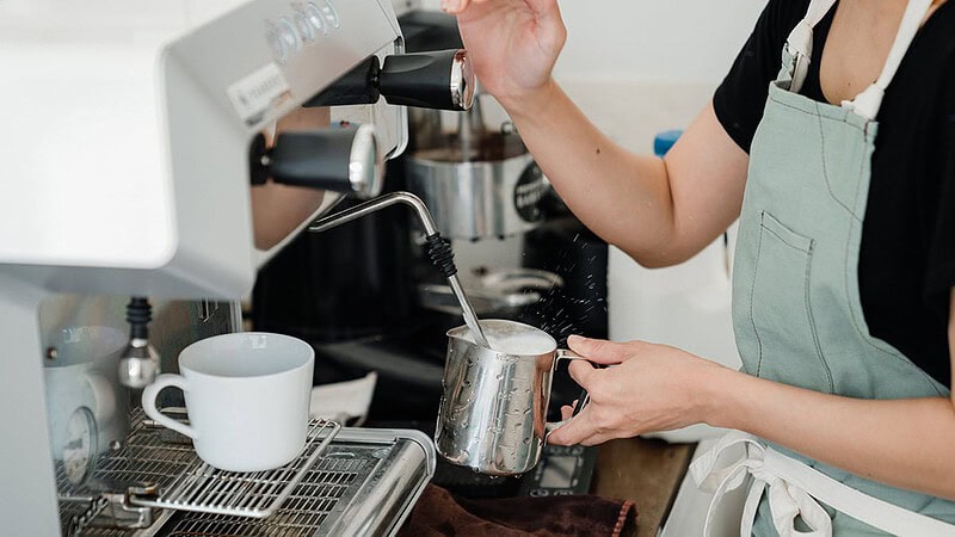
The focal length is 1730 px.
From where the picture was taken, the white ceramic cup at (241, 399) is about 1.12 metres away.
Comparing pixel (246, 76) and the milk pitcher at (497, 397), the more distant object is the milk pitcher at (497, 397).
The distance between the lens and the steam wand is 1.21 metres.
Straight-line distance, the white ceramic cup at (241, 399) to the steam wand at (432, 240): 0.18 metres.
